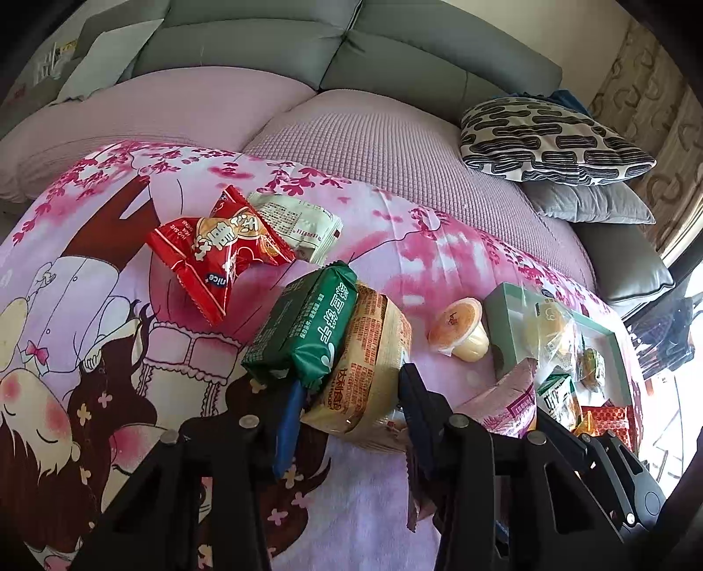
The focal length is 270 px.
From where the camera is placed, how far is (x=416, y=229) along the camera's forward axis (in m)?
0.261

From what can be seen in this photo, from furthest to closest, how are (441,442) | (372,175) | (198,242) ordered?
(372,175) → (198,242) → (441,442)

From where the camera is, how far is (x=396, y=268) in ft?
0.734

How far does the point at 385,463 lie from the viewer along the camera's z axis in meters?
0.139

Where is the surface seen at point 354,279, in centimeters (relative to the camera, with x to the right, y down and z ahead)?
(0.2, -1.3, 15.1)

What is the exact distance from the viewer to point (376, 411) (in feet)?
0.359

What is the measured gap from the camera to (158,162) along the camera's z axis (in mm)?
208

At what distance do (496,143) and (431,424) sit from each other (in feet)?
1.631

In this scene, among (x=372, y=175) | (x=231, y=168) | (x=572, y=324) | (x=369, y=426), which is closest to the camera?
(x=369, y=426)

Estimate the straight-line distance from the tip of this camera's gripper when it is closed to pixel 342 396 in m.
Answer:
0.022

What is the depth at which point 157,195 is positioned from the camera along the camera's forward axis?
18.3cm

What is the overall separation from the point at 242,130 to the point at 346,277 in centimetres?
37.3

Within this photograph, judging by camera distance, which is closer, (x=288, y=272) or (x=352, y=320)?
(x=352, y=320)

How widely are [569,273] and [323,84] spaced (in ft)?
2.683

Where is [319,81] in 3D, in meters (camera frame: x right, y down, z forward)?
(-0.095, -0.675, 0.613)

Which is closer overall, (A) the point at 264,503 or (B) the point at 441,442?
(B) the point at 441,442

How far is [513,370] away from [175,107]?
2.016ft

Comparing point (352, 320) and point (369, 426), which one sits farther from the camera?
point (352, 320)

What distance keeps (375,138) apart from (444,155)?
123 millimetres

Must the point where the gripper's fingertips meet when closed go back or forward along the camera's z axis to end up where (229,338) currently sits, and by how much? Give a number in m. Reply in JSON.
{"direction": "forward", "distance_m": 0.021}

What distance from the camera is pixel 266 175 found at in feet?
0.801

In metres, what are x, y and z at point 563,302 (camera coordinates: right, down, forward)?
(0.296, 0.000, 0.289)

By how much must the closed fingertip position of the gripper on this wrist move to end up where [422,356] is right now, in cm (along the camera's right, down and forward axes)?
(5.2, 0.4, 5.6)

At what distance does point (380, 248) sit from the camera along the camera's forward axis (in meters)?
0.230

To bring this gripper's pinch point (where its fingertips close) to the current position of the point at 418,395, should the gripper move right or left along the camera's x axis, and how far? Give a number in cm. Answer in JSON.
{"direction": "right", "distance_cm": 2.6}

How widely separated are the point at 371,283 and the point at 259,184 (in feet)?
0.478

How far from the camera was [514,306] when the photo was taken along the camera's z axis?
0.701 ft
